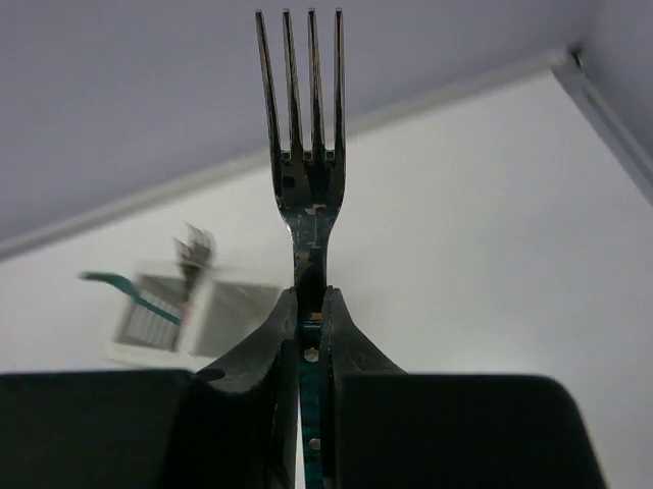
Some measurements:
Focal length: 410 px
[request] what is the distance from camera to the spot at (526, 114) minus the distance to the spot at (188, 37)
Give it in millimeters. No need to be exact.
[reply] 98 millimeters.
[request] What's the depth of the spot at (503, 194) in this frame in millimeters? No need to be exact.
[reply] 509 millimeters.
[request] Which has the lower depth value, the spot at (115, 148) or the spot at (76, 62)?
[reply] The spot at (76, 62).
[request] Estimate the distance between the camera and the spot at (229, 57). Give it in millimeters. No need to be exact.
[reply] 490 millimeters.
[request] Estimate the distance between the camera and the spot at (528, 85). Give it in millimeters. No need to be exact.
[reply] 575 millimeters.
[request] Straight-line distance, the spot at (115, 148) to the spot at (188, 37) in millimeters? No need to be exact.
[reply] 209 millimeters.
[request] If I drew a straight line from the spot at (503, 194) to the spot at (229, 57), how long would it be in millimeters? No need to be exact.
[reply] 381 millimeters.
